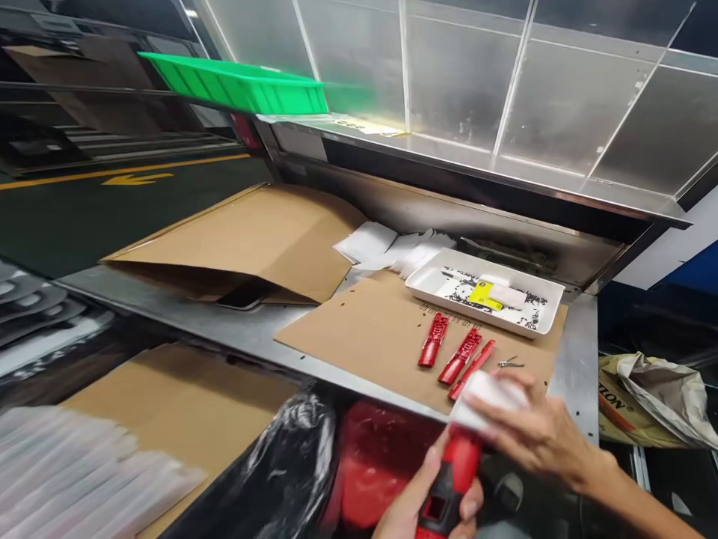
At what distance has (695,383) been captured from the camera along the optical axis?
0.406 metres

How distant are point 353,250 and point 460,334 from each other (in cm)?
44.2

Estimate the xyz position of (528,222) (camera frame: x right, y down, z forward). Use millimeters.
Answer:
(410, -171, 542)

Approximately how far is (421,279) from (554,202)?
426 mm

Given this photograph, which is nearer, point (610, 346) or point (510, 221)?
point (510, 221)

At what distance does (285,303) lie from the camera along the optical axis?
746mm

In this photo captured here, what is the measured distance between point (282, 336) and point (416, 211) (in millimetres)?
521

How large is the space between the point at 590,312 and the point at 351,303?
2.147 feet

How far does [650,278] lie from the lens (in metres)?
0.408

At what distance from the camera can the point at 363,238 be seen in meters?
0.842

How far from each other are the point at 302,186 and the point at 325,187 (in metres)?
0.078

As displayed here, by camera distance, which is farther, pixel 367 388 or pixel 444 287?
pixel 444 287

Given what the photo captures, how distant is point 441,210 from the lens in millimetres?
701

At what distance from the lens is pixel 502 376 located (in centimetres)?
21.9

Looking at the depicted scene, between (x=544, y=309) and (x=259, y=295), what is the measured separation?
712 mm

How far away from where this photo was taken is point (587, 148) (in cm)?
33.3

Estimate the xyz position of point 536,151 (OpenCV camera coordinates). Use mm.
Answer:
(329, -329, 404)

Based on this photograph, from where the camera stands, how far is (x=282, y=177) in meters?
1.006

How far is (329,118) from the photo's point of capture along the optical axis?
2.057 feet

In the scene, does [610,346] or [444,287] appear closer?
[444,287]

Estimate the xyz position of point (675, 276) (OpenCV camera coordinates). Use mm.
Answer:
(826, 29, 374)
